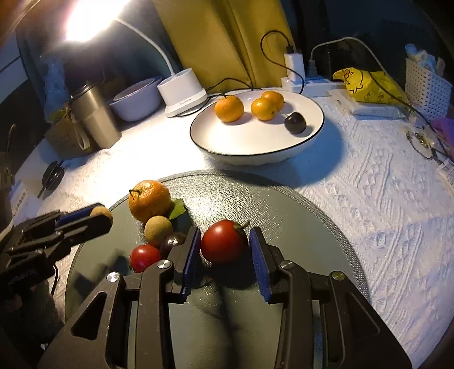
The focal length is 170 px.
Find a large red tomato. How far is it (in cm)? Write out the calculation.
Position in the image: (223, 241)
Opposite edges: (201, 241), (247, 243)
Size in pixels = sqrt((247 - 201)^2 + (243 - 241)^2) = 46 px
Real size: about 3.2 cm
Depth = focal length * real size / size in pixels = 170 * 3.2 / 46 = 11.8 cm
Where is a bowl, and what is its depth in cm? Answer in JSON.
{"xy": [136, 99], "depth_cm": 32.4}
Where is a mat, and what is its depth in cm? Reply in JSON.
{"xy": [298, 226], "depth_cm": 12.8}
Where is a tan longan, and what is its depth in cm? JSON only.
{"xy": [157, 229], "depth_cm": 13.4}
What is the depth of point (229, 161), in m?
0.174
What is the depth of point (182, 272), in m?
0.074
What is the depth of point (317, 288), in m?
0.062
